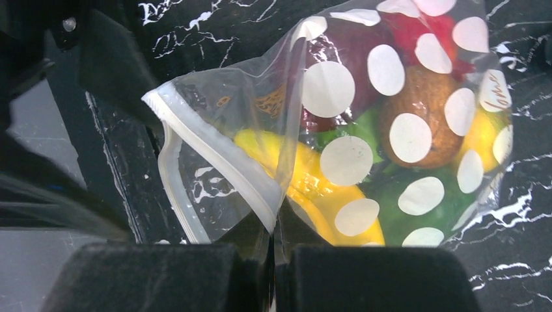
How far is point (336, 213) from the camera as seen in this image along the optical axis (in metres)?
0.15

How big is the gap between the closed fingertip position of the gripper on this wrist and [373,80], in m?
0.09

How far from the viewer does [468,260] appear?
27.3cm

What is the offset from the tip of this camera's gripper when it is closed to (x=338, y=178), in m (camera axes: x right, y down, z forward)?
(0.035, -0.009, 0.001)

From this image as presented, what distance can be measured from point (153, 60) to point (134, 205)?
0.19 metres

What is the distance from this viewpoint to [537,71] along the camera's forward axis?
0.24 metres

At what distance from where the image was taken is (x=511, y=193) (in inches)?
10.08

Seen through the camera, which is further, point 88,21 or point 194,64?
point 194,64

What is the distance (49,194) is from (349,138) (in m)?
0.14

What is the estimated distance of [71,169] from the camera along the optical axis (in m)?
0.39

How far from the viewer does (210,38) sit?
1.019ft

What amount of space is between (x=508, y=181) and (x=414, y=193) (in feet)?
0.54

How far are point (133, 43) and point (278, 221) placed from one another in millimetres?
138

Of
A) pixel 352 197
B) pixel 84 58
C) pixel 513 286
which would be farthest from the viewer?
pixel 513 286

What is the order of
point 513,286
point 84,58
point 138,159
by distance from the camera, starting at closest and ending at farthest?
1. point 84,58
2. point 513,286
3. point 138,159

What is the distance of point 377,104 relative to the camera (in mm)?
157

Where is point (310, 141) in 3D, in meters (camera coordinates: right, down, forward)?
(0.018, -0.009, 0.148)

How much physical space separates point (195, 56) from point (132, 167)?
164 mm

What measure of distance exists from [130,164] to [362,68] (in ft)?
1.04

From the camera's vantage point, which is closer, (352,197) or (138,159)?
(352,197)

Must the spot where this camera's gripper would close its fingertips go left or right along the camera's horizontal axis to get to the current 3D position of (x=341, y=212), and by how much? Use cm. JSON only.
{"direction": "right", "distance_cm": 3.7}

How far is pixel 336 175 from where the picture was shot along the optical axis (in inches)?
5.91

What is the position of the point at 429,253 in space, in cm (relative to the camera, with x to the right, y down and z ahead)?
(1.8, 1.1, 3.3)

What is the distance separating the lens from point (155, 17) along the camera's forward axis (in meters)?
0.32

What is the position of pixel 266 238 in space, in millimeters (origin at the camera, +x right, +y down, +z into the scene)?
(-3, 24, 85)

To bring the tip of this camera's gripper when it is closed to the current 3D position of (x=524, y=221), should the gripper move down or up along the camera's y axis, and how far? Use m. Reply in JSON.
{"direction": "down", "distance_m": 0.038}

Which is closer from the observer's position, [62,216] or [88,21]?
[62,216]
